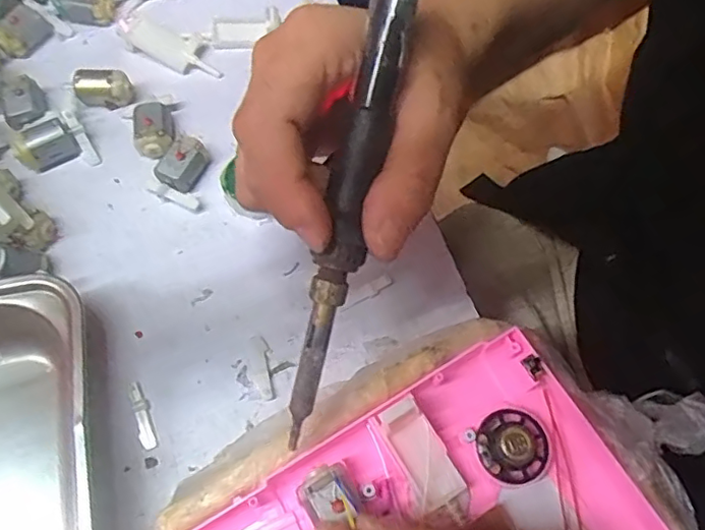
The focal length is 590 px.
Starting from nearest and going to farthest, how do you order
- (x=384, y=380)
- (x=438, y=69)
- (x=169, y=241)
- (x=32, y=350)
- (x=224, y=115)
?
(x=438, y=69) < (x=384, y=380) < (x=32, y=350) < (x=169, y=241) < (x=224, y=115)

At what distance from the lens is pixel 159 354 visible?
0.278 metres

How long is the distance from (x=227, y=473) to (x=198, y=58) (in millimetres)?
238

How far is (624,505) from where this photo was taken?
23.0 centimetres

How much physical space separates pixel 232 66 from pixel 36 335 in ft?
0.601

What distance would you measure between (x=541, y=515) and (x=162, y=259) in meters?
0.209

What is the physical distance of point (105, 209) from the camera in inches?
12.07

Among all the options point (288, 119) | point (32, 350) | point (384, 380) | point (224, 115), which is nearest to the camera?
point (288, 119)

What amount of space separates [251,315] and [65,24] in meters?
0.214

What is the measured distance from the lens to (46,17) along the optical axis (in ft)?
1.128

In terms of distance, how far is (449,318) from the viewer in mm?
294

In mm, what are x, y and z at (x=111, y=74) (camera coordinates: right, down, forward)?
(-130, -102, 317)

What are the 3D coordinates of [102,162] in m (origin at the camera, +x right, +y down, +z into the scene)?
(-0.135, -0.055, 0.318)

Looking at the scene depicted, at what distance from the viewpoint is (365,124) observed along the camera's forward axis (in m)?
0.194

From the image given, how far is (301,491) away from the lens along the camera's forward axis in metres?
0.217

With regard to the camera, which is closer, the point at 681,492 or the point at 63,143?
the point at 681,492

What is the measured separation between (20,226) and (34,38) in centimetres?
12.7

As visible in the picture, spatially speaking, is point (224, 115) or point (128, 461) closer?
point (128, 461)

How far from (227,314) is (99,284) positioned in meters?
0.065

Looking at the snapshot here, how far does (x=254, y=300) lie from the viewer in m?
0.291

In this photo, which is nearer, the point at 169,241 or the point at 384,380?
the point at 384,380

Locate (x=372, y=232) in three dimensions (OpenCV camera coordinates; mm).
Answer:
(6, -10, 188)

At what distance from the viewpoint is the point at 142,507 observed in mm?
253
